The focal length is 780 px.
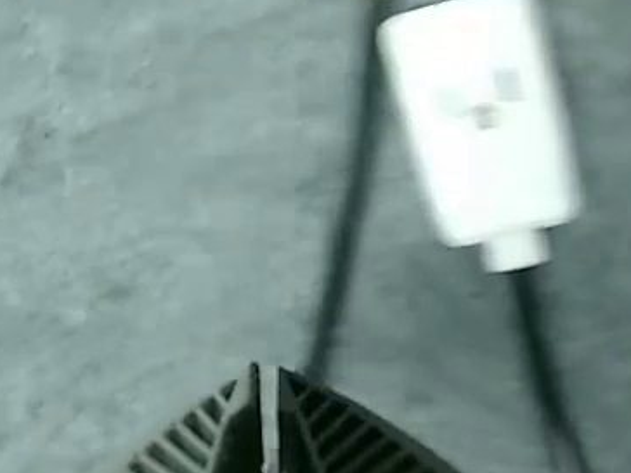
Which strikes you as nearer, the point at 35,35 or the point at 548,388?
the point at 548,388

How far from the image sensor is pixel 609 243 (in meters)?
0.172

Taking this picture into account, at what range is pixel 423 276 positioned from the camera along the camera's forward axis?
0.176 meters

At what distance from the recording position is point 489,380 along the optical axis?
171mm

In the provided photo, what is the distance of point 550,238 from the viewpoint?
17.4cm

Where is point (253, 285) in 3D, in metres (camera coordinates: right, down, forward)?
(-0.014, 0.011, 0.181)

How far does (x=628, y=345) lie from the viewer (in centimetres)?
16.9

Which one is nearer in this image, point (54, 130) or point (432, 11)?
point (432, 11)

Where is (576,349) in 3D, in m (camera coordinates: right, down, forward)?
(0.057, 0.025, 0.170)

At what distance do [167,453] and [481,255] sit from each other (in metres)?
0.094

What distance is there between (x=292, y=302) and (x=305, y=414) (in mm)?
64

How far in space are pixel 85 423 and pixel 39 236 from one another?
1.79 inches

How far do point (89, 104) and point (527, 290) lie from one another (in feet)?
0.368

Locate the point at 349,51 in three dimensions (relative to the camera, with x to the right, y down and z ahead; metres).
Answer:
(0.008, -0.044, 0.186)

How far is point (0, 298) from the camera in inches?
7.39

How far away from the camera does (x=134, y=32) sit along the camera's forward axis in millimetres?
193

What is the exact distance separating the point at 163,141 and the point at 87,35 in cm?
3.3

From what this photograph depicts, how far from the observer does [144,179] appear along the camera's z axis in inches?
7.38

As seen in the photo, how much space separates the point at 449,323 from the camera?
0.571 feet

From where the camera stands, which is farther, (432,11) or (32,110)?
(32,110)
